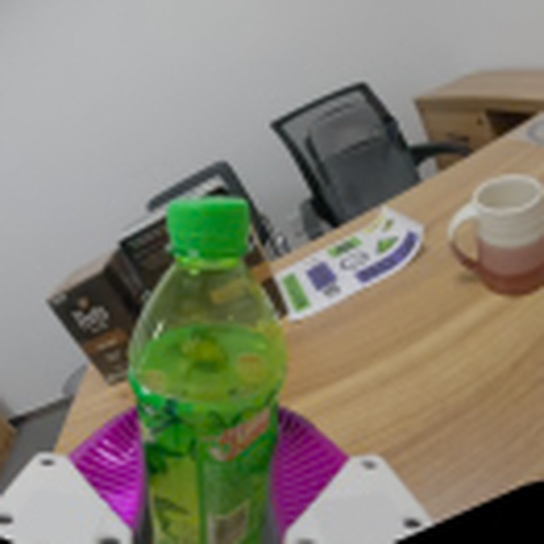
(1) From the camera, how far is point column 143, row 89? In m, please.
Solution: 1.35 meters.
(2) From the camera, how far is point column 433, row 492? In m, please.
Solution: 0.17 meters.
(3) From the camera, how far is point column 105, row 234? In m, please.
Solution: 1.54 meters.
